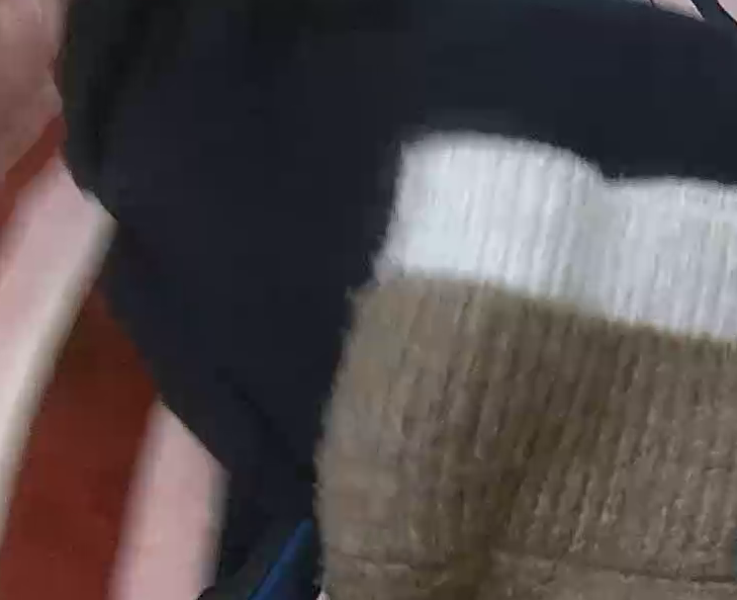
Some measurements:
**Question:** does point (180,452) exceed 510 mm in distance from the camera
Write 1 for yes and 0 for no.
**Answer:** 0

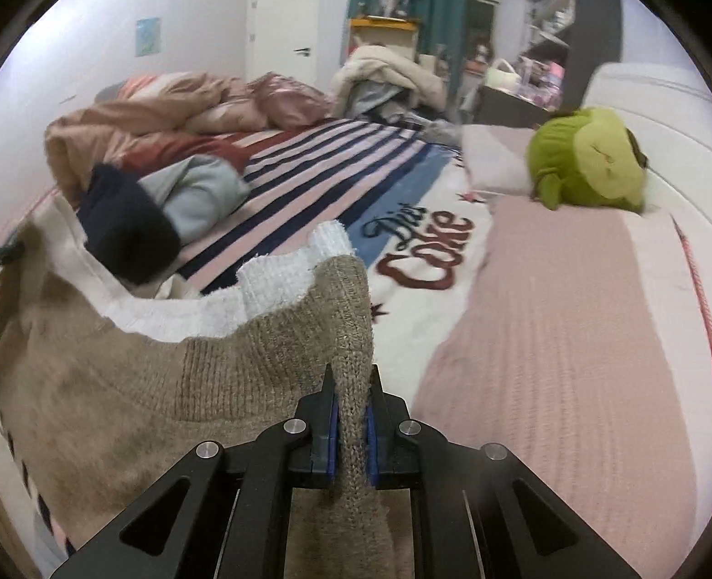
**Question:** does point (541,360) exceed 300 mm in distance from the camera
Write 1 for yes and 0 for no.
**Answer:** 0

